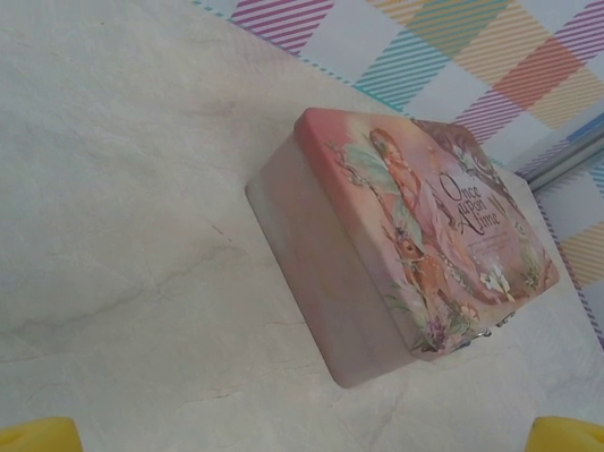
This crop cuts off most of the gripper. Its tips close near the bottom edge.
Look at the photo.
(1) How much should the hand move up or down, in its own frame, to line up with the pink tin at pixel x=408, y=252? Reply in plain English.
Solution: It's 38 mm down.
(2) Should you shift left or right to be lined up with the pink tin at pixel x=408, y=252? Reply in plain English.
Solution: Looks like right.
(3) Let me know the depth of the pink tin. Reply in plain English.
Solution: Close to 278 mm.
